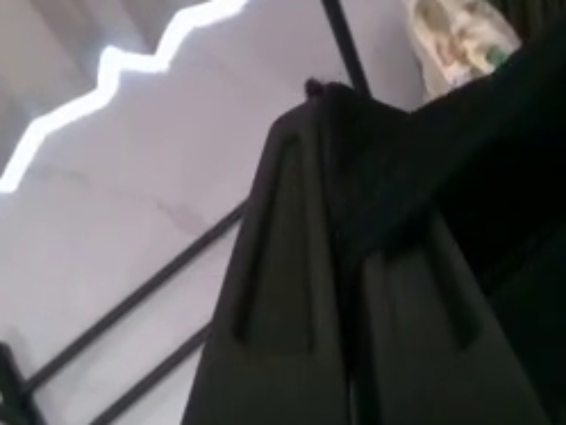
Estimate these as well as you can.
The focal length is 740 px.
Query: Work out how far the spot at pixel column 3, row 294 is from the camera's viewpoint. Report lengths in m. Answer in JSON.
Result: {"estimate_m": 1.32}
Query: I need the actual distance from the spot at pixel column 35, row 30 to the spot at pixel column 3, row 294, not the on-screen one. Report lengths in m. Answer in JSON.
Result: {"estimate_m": 0.48}
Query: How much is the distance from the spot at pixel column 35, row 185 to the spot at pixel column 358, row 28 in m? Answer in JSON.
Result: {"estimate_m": 0.70}
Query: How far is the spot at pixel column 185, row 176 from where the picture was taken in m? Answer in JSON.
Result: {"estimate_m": 1.35}
